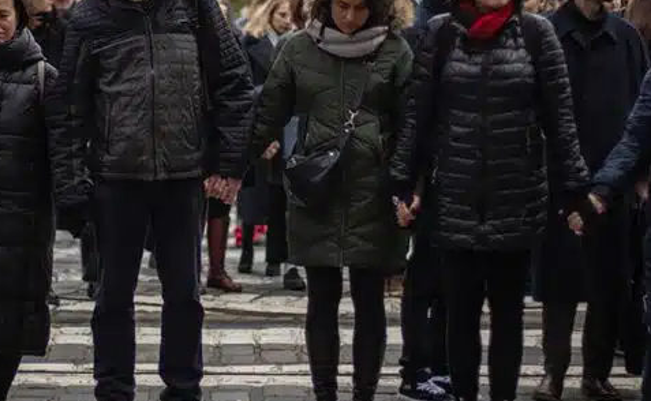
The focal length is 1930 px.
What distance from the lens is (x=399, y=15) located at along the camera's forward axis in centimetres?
928

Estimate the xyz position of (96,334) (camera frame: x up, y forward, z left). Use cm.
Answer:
(-58, 826, 99)

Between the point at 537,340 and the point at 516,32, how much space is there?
354cm

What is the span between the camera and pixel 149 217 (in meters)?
8.17

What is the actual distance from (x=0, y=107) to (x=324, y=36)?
1408 mm

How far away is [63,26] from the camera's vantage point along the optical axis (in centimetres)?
1194

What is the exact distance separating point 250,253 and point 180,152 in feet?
20.2

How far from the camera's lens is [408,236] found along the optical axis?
7995 millimetres

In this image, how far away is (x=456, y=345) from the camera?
25.8ft

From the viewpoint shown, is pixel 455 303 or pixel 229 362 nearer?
pixel 455 303

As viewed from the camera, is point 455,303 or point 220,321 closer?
point 455,303

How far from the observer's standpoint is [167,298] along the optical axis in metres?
8.21

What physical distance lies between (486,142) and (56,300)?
5.12 metres

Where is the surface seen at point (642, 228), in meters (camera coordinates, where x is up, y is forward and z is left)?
(-0.13, 9.47, -1.53)

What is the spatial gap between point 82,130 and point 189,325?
951mm

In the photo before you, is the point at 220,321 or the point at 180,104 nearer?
the point at 180,104

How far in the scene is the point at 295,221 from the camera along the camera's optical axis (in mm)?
7965

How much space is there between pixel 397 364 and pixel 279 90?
2.45 metres

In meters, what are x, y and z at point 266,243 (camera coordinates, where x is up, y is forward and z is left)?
(-0.30, 13.40, 0.41)

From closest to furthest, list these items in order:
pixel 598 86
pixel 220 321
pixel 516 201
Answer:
pixel 516 201, pixel 598 86, pixel 220 321

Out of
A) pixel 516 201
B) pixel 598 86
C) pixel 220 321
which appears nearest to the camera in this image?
pixel 516 201

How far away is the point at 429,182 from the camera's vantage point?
7.83 meters

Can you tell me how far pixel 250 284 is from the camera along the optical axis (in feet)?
43.5
